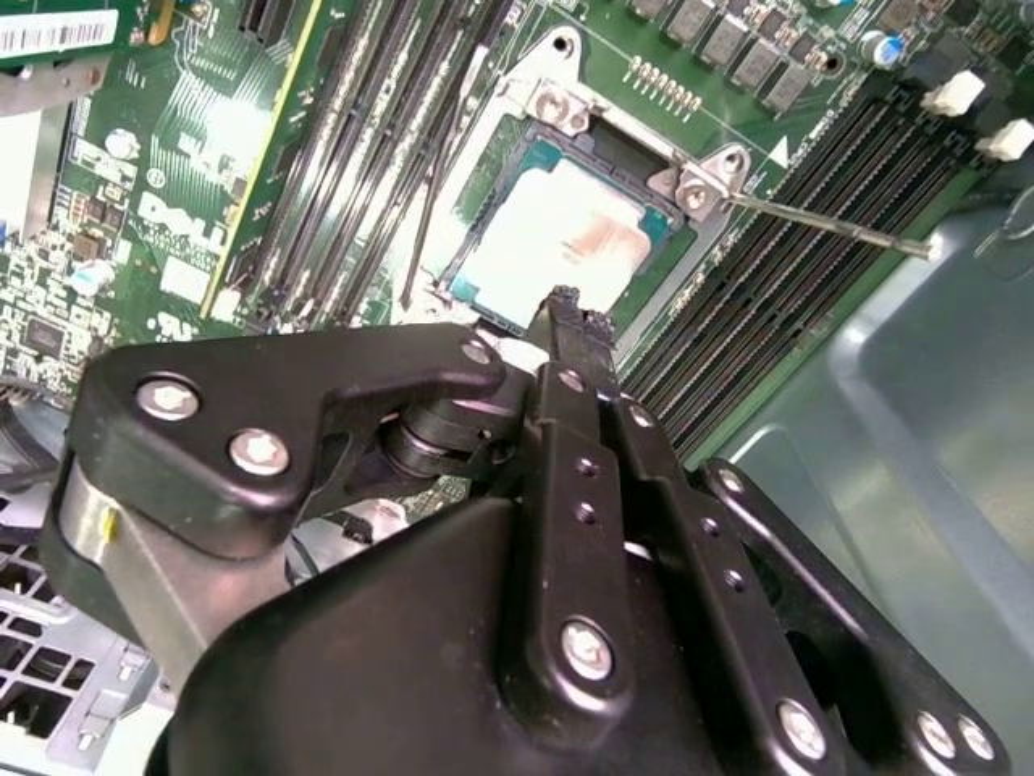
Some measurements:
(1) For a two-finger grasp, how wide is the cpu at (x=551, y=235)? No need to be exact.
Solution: Width-wise, the cpu at (x=551, y=235) comes in at 4 centimetres.
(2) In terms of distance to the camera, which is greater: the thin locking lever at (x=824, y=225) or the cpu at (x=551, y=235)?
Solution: Given the thin locking lever at (x=824, y=225) and the cpu at (x=551, y=235), the farther one from the lens is the cpu.
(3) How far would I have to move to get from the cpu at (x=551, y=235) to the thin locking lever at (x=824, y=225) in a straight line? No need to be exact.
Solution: The actual distance between the cpu at (x=551, y=235) and the thin locking lever at (x=824, y=225) is close to 7 centimetres.
